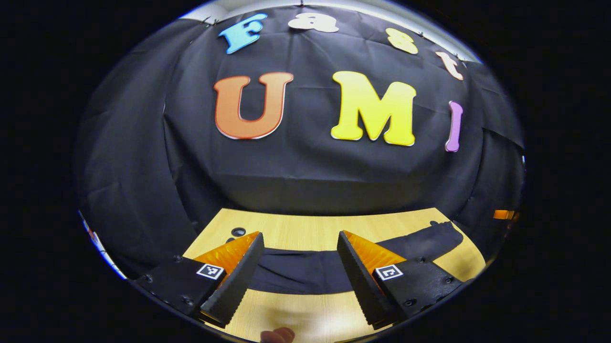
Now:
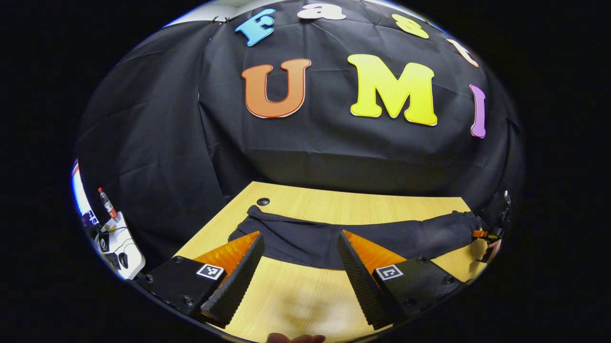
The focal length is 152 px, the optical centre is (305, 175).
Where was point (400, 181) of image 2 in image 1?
[377, 201]
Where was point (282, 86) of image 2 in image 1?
[259, 103]
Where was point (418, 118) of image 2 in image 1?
[397, 140]
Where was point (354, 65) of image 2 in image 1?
[339, 84]
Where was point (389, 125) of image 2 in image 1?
[368, 148]
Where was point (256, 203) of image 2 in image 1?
[230, 233]
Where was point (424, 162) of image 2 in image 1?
[400, 181]
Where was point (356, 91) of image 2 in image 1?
[338, 112]
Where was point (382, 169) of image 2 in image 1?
[360, 192]
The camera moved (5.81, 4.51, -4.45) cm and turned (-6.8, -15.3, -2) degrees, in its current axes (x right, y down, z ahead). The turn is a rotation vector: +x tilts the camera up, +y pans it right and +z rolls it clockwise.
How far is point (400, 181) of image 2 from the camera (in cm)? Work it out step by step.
Match in image 1: (377, 201)
Lens distortion: too large to triangulate
Depth: about 54.2 cm
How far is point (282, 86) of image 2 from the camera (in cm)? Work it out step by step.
Match in image 1: (259, 103)
Lens distortion: too large to triangulate
Depth: about 49.3 cm
